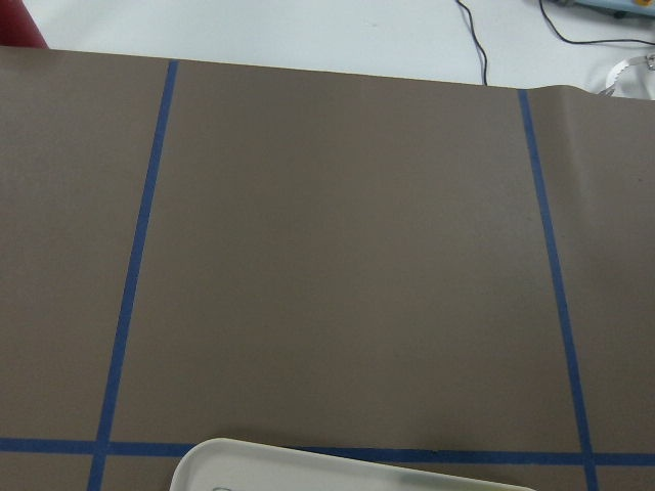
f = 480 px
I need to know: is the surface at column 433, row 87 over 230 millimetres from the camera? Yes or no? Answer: Yes.
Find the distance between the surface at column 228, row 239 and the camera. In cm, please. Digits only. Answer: 44.9
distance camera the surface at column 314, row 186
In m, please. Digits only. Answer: 0.480
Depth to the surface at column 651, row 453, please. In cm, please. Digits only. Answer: 40.9
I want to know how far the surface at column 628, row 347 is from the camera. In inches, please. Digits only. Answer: 17.5
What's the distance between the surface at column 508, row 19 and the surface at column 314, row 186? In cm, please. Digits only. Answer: 51.5
